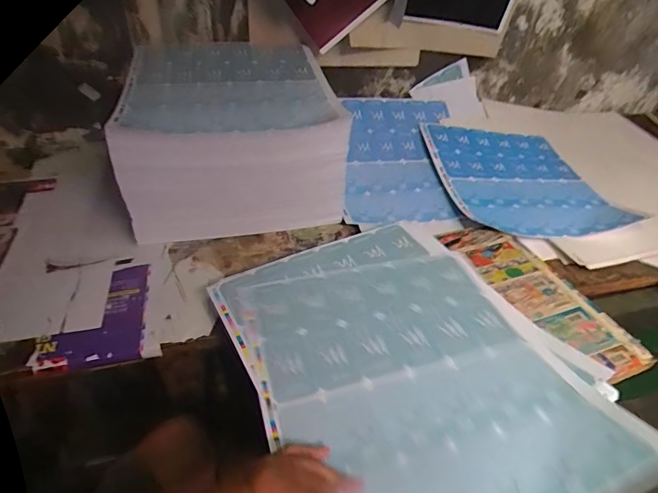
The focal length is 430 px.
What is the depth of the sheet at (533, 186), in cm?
92.8
